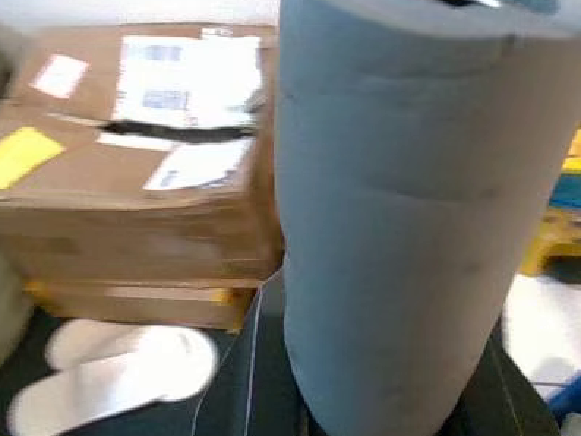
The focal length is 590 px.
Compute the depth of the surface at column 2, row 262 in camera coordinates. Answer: 0.821m
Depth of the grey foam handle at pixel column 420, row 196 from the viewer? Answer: 0.063m
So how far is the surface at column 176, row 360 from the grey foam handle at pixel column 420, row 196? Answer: 0.847m
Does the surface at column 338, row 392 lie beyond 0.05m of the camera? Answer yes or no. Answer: yes
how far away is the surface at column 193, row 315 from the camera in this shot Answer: 0.856m
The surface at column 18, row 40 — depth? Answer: 0.884m
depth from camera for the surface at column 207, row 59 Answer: 0.802m
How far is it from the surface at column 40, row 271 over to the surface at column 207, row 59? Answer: 0.372m
